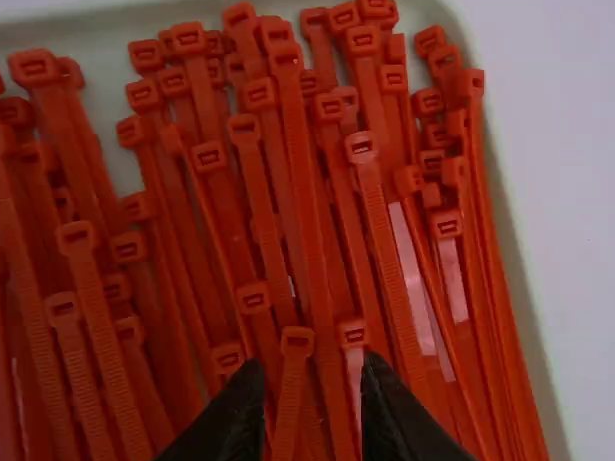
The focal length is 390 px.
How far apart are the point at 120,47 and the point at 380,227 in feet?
0.31

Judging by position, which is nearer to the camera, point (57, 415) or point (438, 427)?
point (438, 427)

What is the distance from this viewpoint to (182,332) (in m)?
0.11

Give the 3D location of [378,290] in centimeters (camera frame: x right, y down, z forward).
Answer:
(2.2, 1.9, 12.0)

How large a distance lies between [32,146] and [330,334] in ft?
0.32

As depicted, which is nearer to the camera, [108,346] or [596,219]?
[108,346]

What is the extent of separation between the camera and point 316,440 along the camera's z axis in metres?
0.12

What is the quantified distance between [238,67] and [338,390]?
0.10 metres

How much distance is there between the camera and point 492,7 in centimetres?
14.1

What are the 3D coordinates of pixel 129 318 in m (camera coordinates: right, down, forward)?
(-0.049, 0.024, 0.107)

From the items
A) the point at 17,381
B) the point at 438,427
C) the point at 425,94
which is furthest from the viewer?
the point at 425,94

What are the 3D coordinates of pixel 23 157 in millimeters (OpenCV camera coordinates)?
(-77, -20, 105)

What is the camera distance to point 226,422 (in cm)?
6.9

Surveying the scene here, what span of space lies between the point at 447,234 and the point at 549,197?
0.181ft

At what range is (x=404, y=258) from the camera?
4.74 inches

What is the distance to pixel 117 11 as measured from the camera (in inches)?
4.55

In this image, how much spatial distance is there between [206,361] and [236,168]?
57mm

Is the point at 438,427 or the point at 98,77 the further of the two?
the point at 98,77

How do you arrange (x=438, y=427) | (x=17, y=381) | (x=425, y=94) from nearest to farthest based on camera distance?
(x=438, y=427)
(x=17, y=381)
(x=425, y=94)

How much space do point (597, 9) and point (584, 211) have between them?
0.08 m

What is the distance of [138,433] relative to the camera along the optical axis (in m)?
0.11

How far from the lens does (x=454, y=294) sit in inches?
4.79

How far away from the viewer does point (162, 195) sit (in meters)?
0.11
